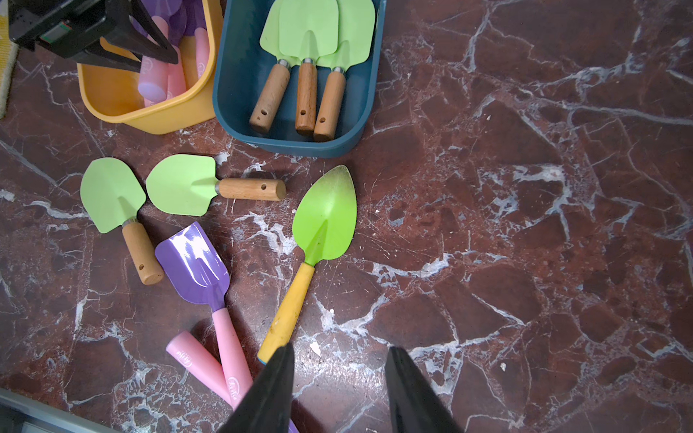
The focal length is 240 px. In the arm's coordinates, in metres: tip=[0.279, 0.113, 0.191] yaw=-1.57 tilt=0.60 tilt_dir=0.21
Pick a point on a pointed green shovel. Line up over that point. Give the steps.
Pointed green shovel: at (326, 212)
Going straight down, the gripper lands at: (362, 286)
Gap right in the picture ≈ -0.043 m
Gap up in the picture ≈ 0.078 m
Picture right, in the arm's axes = (cos(yaw), sin(yaw)) = (cos(-1.57), sin(-1.57)) = (0.001, -1.000)
Picture up, in the arm's axes = (-sin(yaw), cos(yaw)) = (1.000, 0.001)
Move = gap right * picture right + gap up * picture up = -0.043 * (0.001, -1.000) + 0.078 * (1.000, 0.001) = (0.078, 0.043) m
Goal = tip + move = (0.279, 0.113) + (0.078, 0.043) = (0.357, 0.156) m
Distance to move = sqrt(0.078^2 + 0.043^2) = 0.089 m
Lined up already (within 0.02 m)? 0.089 >= 0.02, so no
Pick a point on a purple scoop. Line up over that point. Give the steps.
Purple scoop: at (191, 262)
Going straight down, the gripper lands at: (362, 286)
Gap right in the picture ≈ -0.204 m
Gap up in the picture ≈ 0.022 m
Picture right, in the arm's axes = (cos(yaw), sin(yaw)) = (cos(-1.57), sin(-1.57)) = (0.001, -1.000)
Picture up, in the arm's axes = (-sin(yaw), cos(yaw)) = (1.000, 0.001)
Move = gap right * picture right + gap up * picture up = -0.204 * (0.001, -1.000) + 0.022 * (1.000, 0.001) = (0.022, 0.204) m
Goal = tip + move = (0.279, 0.113) + (0.022, 0.204) = (0.301, 0.317) m
Distance to move = sqrt(0.022^2 + 0.204^2) = 0.205 m
Lined up already (within 0.02 m)? 0.205 >= 0.02, so no
